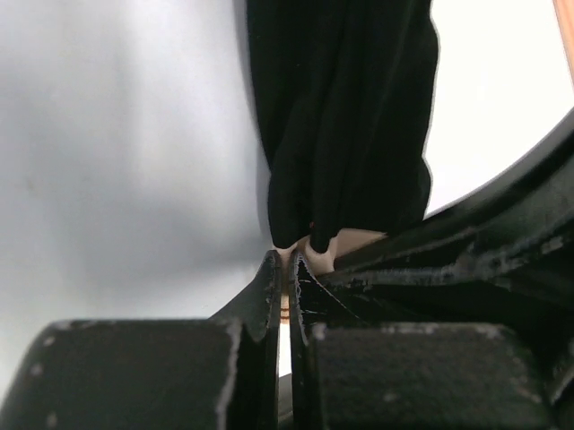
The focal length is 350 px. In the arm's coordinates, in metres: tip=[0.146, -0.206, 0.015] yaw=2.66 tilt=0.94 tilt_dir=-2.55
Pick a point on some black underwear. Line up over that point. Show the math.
Black underwear: pixel (341, 134)
Where the gripper would land: (276, 251)
Offset right in the picture ≈ 0.022 m
Offset up in the picture ≈ 0.049 m
Picture right, in the arm's axes = (cos(yaw), sin(yaw)) = (cos(2.66), sin(2.66)) = (-0.886, 0.463)
Picture up, in the arm's axes = (-sin(yaw), cos(yaw)) = (-0.463, -0.886)
Move = offset right * picture right + offset up * picture up = 0.022 * (-0.886, 0.463) + 0.049 * (-0.463, -0.886) = (-0.042, -0.033) m
New position = tip + move = (0.146, -0.206) + (-0.042, -0.033) = (0.104, -0.239) m
Length of the move = sqrt((-0.042)^2 + (-0.033)^2) = 0.053 m
Lined up to begin with (within 0.02 m)? 0.053 >= 0.02, so no
